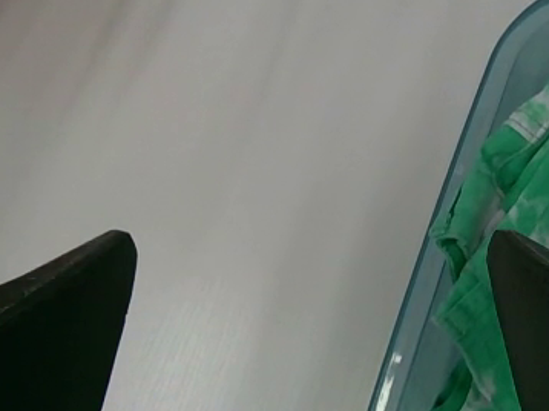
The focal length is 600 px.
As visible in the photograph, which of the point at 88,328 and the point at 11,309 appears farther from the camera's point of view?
the point at 88,328

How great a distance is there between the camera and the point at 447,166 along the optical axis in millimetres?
396

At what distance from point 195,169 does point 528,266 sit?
37.1 centimetres

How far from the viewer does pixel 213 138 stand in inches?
18.68

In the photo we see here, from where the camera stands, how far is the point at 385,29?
449 millimetres

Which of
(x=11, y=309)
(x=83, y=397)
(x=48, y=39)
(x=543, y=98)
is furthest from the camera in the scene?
(x=48, y=39)

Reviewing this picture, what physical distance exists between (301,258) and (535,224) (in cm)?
17.5

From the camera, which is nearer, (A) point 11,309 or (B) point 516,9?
(A) point 11,309

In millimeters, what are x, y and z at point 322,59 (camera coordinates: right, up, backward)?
(38, 115, -461)

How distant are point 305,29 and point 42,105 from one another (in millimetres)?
256

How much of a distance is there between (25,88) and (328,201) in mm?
331

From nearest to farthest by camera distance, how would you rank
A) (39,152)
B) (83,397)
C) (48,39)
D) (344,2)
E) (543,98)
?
(83,397) < (543,98) < (344,2) < (39,152) < (48,39)

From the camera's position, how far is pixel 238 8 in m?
0.511

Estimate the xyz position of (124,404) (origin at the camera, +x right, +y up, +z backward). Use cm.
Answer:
(-10.1, -13.5, -42.9)

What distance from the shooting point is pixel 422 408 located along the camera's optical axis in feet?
1.006

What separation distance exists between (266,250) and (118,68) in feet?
0.762

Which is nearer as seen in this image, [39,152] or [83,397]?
[83,397]

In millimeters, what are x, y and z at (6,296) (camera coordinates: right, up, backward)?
(-44, -15, -104)

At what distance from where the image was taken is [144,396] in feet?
1.395

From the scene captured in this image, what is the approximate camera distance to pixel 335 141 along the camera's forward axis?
434 millimetres

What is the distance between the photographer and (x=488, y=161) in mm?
289

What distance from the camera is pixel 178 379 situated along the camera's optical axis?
0.420 meters

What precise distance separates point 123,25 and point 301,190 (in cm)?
25.6
